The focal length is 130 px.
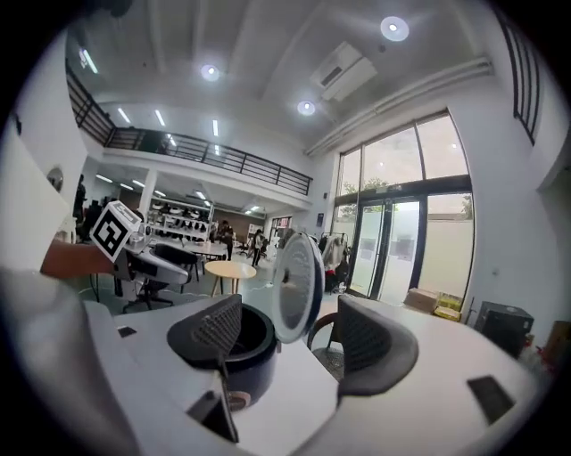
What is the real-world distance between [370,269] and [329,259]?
1197mm

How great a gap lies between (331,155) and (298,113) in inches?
89.28

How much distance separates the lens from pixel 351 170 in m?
4.710

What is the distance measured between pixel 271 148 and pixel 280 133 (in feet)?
3.071

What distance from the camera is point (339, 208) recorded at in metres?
4.976

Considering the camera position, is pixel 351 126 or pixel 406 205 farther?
pixel 351 126

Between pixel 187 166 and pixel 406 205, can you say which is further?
pixel 187 166

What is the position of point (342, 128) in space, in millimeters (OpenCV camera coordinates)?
(2048, -3886, 4167)

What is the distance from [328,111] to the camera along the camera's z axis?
13.099ft

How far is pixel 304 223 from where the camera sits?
6.329 m

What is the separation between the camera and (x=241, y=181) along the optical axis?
4.870 meters

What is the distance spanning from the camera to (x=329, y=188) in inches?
202.62

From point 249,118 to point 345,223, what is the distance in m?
6.188

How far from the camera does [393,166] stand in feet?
10.163

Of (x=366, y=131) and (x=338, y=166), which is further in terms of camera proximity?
(x=338, y=166)

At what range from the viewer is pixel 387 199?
10.361 feet

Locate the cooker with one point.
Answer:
(238,346)

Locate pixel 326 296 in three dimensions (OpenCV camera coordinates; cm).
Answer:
(107.1, 173.2, 341.5)
